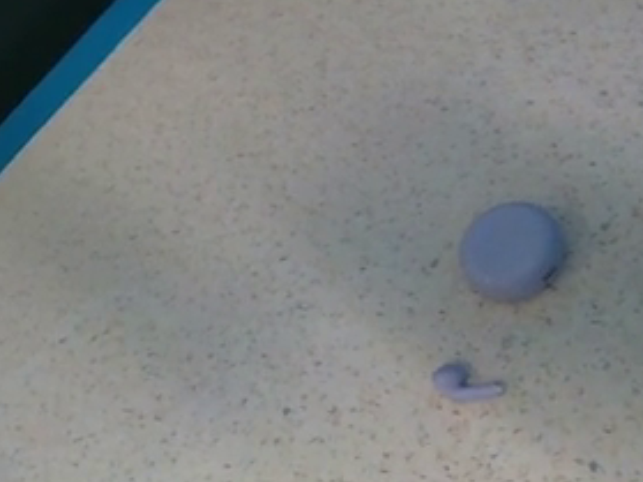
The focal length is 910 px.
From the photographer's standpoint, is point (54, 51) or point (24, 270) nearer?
point (24, 270)

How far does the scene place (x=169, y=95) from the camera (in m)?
0.66

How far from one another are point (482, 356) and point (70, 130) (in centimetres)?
41.6

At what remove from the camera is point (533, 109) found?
1.594 feet

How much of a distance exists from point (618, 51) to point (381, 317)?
189 mm

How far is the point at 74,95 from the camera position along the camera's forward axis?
2.387 feet

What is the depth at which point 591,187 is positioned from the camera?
438 millimetres

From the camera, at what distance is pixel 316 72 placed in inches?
23.35

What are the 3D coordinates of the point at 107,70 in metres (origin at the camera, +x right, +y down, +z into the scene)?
(-0.170, -0.135, 0.724)

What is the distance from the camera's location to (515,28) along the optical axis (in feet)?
1.73

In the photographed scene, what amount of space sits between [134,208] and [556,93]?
283 millimetres

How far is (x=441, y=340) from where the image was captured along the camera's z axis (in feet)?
1.41

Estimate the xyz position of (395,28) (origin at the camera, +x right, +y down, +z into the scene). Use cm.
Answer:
(4.7, -13.4, 58.0)

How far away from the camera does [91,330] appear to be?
0.56 metres

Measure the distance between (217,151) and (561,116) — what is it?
230 millimetres

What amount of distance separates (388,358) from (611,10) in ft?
0.76

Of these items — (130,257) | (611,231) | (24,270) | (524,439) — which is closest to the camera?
(524,439)

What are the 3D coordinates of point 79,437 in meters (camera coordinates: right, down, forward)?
(-0.137, 0.111, 0.509)

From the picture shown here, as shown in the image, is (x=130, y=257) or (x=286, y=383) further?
(x=130, y=257)

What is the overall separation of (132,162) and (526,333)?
1.099ft

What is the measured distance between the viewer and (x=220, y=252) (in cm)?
54.0

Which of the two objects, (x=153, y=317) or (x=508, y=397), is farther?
(x=153, y=317)

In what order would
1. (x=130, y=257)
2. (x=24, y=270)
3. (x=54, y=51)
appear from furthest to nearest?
(x=54, y=51)
(x=24, y=270)
(x=130, y=257)
